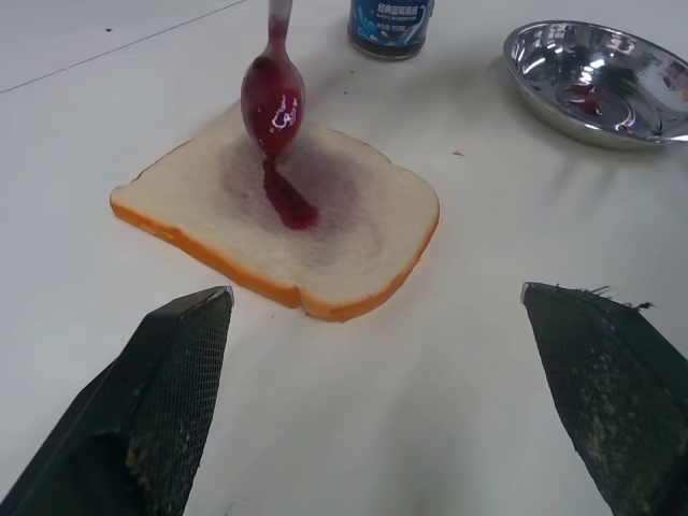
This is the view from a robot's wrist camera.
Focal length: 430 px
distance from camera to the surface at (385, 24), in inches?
Roughly 11.2 in.
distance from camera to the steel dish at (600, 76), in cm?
That's 30.9 cm.
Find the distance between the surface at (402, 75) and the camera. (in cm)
It's about 29.8 cm away.
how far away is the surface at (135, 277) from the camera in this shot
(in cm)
18.2 cm from the camera.
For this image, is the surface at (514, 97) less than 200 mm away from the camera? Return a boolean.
False
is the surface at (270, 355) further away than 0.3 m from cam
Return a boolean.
False
